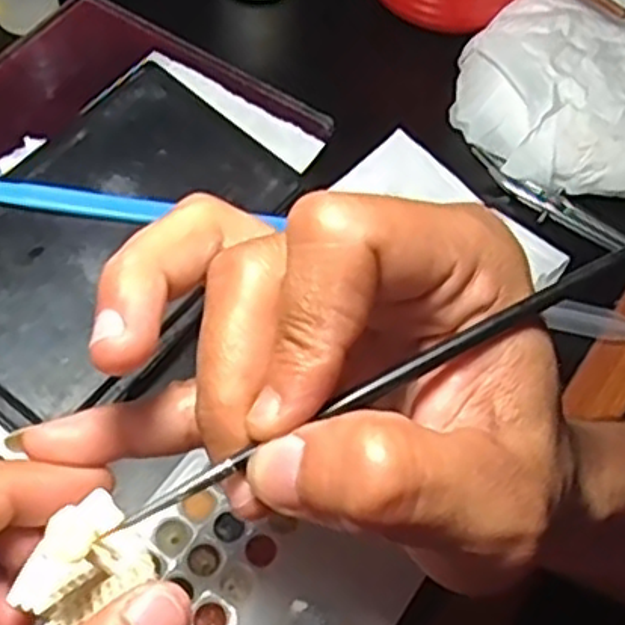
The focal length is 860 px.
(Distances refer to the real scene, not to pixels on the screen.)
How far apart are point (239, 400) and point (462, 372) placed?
0.164ft

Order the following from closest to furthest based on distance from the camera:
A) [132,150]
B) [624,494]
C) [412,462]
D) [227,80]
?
[412,462] → [624,494] → [132,150] → [227,80]

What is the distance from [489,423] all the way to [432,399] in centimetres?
1.4

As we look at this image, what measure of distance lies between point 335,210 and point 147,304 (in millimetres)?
46

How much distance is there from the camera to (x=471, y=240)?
0.616ft

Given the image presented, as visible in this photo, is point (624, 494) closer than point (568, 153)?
Yes

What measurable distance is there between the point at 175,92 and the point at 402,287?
22.5 centimetres

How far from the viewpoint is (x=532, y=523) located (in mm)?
171

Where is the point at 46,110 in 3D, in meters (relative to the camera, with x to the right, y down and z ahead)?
(-0.121, -0.092, 0.395)

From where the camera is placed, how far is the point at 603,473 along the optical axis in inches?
9.29

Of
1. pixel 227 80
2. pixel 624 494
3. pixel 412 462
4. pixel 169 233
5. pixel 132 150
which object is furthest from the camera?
pixel 227 80

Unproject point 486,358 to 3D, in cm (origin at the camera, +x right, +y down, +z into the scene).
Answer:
(3.9, 1.0, 19.1)

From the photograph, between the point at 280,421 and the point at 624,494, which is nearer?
the point at 280,421

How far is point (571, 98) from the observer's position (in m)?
0.382

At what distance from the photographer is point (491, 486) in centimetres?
16.7

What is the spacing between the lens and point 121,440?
0.675ft

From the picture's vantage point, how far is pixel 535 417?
0.191 meters

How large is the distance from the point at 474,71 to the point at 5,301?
23.3cm

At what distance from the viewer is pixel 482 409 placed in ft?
0.618

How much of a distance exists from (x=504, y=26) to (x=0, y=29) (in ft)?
0.797

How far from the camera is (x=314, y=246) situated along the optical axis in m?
0.172

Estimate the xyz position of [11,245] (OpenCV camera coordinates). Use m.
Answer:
(-0.112, -0.025, 0.323)

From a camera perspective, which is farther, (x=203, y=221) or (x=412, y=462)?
(x=203, y=221)
